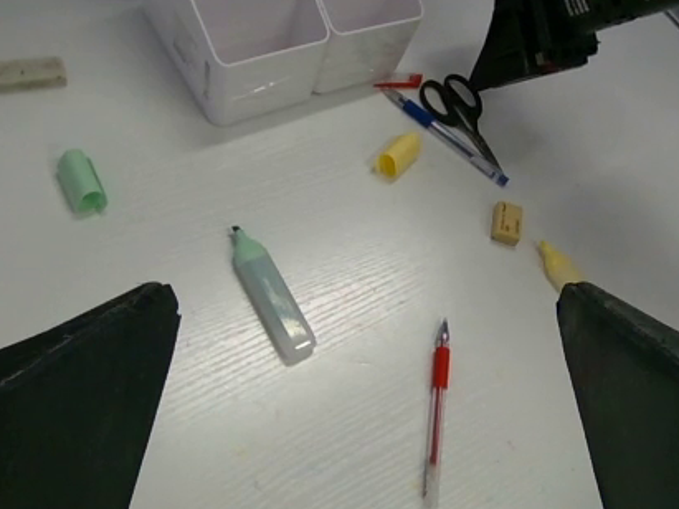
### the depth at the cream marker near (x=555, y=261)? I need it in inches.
20.2in

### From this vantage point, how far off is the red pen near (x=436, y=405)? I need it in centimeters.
43.8cm

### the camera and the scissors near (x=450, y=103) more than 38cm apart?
yes

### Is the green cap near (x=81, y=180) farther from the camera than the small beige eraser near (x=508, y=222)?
no

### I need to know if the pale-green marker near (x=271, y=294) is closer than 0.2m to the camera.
no

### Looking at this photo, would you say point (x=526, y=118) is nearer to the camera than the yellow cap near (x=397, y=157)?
no

